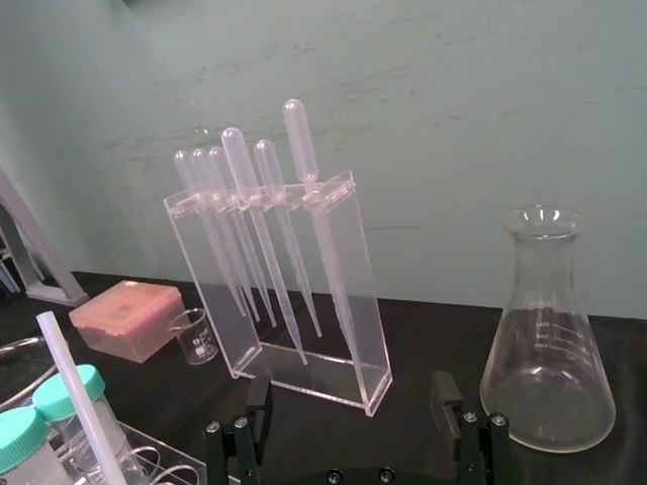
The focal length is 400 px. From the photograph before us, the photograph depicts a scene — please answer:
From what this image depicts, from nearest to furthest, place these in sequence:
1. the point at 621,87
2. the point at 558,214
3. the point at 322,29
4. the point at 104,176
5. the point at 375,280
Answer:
1. the point at 558,214
2. the point at 621,87
3. the point at 322,29
4. the point at 375,280
5. the point at 104,176

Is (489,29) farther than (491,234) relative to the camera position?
No

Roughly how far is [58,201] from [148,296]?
1.002 meters

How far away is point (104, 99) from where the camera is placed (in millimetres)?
911

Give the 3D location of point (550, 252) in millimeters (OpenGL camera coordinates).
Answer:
(122, -2, -217)

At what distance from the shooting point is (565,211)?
0.749 ft

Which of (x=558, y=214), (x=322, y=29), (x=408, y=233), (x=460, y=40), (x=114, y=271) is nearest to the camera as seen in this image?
(x=558, y=214)

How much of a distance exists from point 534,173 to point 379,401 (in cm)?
41.1

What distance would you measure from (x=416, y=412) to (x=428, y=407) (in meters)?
0.010

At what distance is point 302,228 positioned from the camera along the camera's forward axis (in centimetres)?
71.0

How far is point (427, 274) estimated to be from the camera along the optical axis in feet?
2.354

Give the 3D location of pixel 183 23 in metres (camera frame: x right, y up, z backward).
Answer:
(-0.262, 0.410, -0.718)

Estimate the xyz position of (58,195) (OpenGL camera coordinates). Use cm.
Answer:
(-83.2, 16.5, -121.8)

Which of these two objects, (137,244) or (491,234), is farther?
(137,244)

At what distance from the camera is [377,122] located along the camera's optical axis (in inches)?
24.92

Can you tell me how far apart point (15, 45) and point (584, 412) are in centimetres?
132.7

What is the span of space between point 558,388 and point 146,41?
2.902 ft

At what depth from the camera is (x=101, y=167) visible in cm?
104.0

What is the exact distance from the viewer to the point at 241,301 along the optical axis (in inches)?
14.91

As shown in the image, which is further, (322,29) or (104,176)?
(104,176)

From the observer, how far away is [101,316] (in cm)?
46.1

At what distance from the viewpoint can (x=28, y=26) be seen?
92.0 centimetres

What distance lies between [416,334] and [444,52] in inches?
15.49
